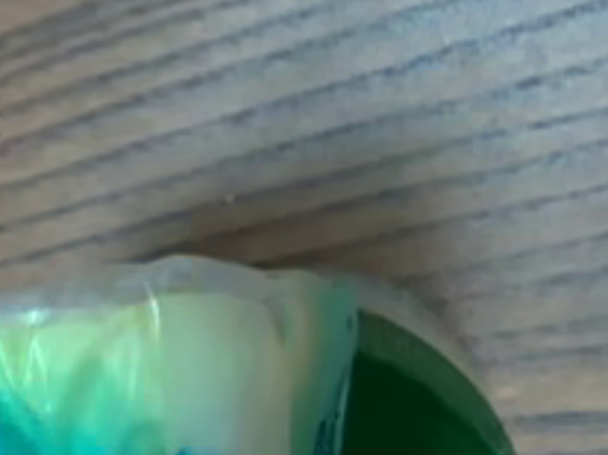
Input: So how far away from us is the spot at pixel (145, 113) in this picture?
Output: around 0.193 m
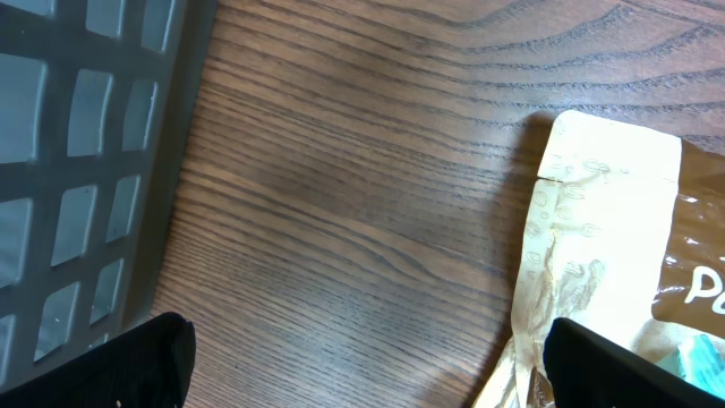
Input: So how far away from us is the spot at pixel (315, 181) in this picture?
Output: around 0.179 m
